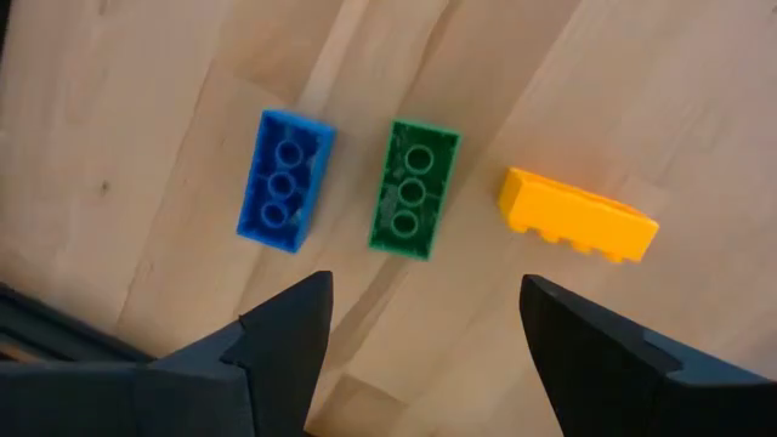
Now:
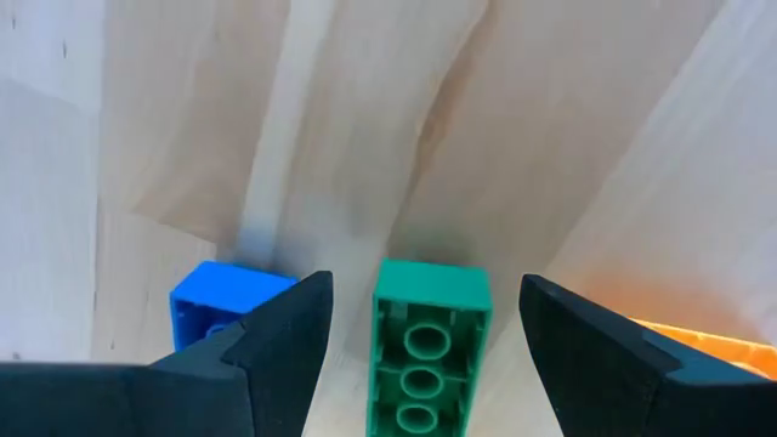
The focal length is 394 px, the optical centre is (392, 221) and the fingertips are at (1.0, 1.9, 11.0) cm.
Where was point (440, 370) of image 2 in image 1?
[424, 185]
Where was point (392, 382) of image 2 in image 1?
[392, 198]
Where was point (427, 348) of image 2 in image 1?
[418, 167]
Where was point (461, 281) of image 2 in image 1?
[444, 125]
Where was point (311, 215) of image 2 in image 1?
[353, 86]
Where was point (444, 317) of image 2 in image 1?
[432, 141]
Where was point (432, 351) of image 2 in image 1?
[421, 168]
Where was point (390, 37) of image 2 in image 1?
out of view
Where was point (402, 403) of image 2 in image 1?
[397, 211]
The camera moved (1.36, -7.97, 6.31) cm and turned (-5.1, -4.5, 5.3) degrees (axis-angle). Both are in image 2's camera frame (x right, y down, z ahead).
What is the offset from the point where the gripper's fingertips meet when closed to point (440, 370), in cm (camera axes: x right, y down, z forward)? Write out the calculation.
Match in image 1: (424, 185)
Lens distortion: small
With the camera's turn undone = (424, 185) rotated by (5.1, 4.5, -5.3) degrees = (451, 144)
Shift in y = 144 - 370 = -226 px
Pixels from centre = 144 - 221 = -77 px
Depth = (focal length * move down - pixels from centre * move ahead) / shift = (394 * (-7.97) - (-77) * 6.31) / (-226) = (-3140.18 - (-485.87)) / (-226) = -2654.31 / (-226) = 11.7 cm
Right of the camera = (x - centre x) * depth / focal length = (440 - 392) * 11.7 / 394 = 1.4 cm
Down from the camera = (y - centre y) * depth / focal length = (370 - 221) * 11.7 / 394 = 4.4 cm
Offset = (right, down, depth) - fingertips = (1.4, 4.4, 11.7) - (1.0, 1.9, 11.0) = (0.4, 2.5, 0.7) cm
Between the fingers? no
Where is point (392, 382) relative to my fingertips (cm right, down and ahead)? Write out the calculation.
Match in image 1: (392, 198)
Lens distortion: small
With the camera's turn undone = (392, 198) rotated by (5.1, 4.5, -5.3) degrees = (419, 161)
Shift in y = 161 - 382 = -221 px
Pixels from centre = 161 - 221 = -60 px
Depth = (focal length * move down - pixels from centre * move ahead) / shift = (394 * (-7.97) - (-60) * 6.31) / (-221) = (-3140.18 - (-378.6)) / (-221) = -2761.58 / (-221) = 12.5 cm
Right of the camera = (x - centre x) * depth / focal length = (392 - 392) * 12.5 / 394 = 0.0 cm
Down from the camera = (y - centre y) * depth / focal length = (382 - 221) * 12.5 / 394 = 5.1 cm
Offset = (right, down, depth) - fingertips = (0.0, 5.1, 12.5) - (1.0, 1.9, 11.0) = (-1.0, 3.2, 1.5) cm
Between the fingers? no
